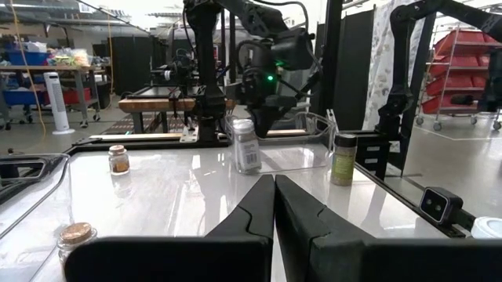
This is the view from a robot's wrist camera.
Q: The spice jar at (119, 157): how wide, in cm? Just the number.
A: 3.8
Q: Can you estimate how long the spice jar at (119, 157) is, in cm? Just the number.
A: 6.8
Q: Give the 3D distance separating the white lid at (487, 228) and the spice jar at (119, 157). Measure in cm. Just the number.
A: 65.7
